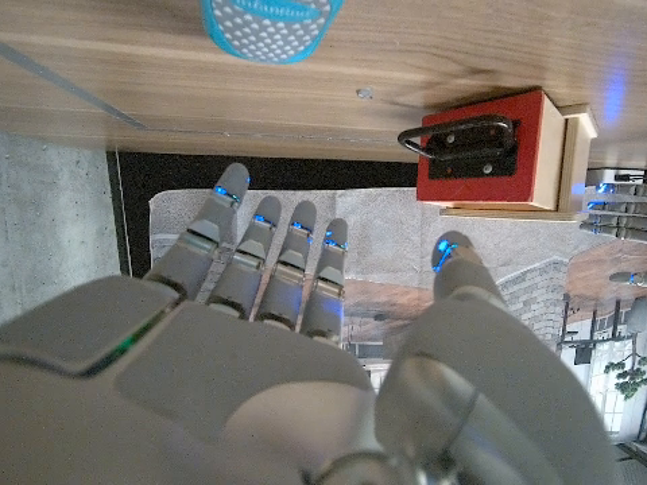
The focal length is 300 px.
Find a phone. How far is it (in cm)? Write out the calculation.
Position in the image: (272, 27)
Edge pixels: (206, 32), (325, 32)
Span in the image = 325 − 206 = 119 px
Actual span ≈ 4.8 cm
Depth = focal length × actual span ÷ span in the image = 300 × 4.8 ÷ 119 = 12.1 cm
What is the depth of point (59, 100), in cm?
31.4
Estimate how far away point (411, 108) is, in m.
0.32
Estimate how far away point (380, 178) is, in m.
0.74
